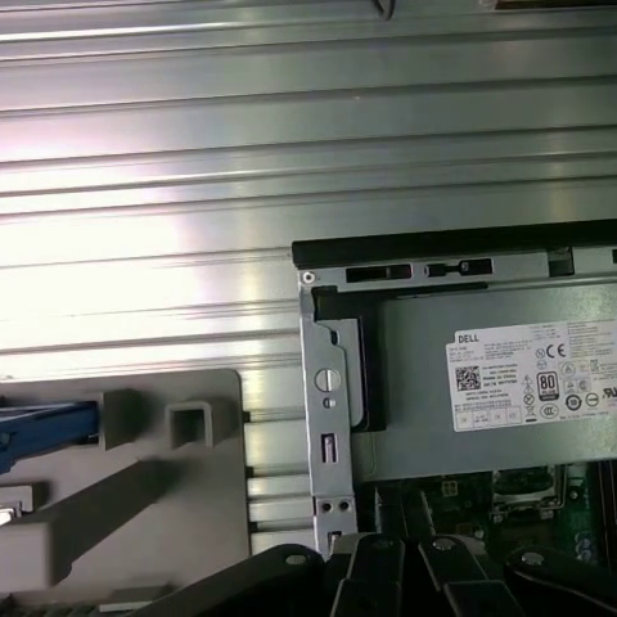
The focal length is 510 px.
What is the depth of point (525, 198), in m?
0.384
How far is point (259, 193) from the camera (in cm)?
38.1
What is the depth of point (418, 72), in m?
0.388
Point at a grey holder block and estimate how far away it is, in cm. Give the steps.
Position in the image: (203, 423)
Endpoints: (167, 427), (232, 421)
Span in pixels = √((232 - 167)² + (427 - 421)²) = 65 px
True span ≈ 4.5 cm
Depth = focal length × true span / span in pixels = 510 × 4.5 / 65 = 35.3 cm
